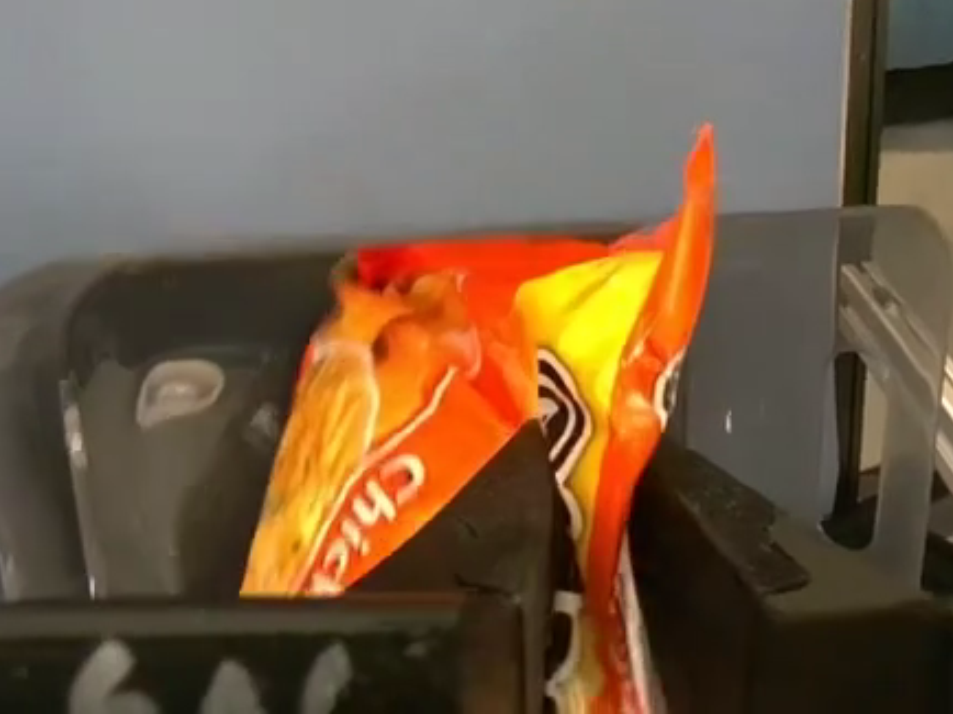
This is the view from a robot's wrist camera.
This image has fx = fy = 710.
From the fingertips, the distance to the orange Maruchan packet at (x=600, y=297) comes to 2.6 centimetres.
